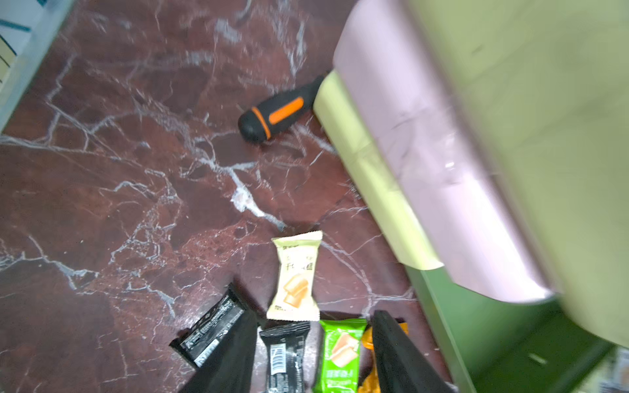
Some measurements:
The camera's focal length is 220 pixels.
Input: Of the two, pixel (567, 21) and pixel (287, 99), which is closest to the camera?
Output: pixel (567, 21)
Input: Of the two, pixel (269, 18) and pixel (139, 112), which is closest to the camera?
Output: pixel (139, 112)
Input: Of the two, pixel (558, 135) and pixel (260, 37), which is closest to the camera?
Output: pixel (558, 135)
